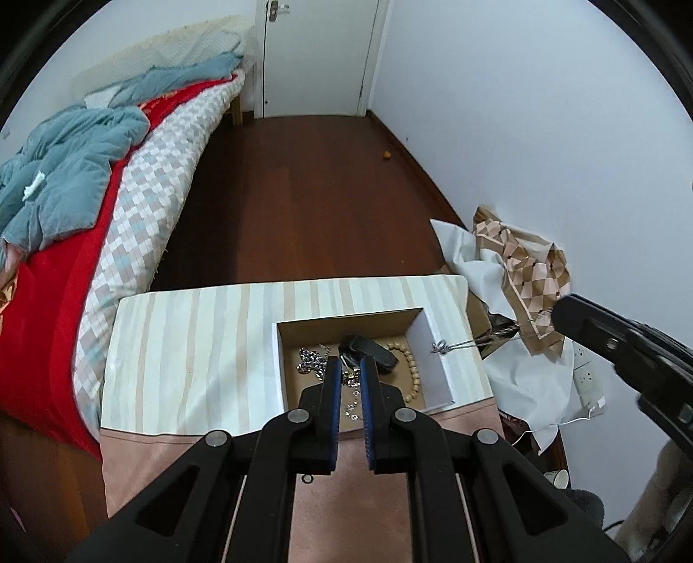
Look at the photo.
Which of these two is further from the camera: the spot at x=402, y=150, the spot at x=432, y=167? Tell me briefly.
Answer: The more distant is the spot at x=402, y=150.
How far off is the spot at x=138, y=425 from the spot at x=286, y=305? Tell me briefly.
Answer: I get 27.7 cm.
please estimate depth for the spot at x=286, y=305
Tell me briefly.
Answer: 36.3 cm.
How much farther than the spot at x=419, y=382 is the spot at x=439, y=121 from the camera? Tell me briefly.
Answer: Approximately 77.6 cm.
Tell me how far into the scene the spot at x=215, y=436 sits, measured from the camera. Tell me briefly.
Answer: Depth: 6.6 cm.
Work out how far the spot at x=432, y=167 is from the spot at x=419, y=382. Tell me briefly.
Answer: ~130.6 cm
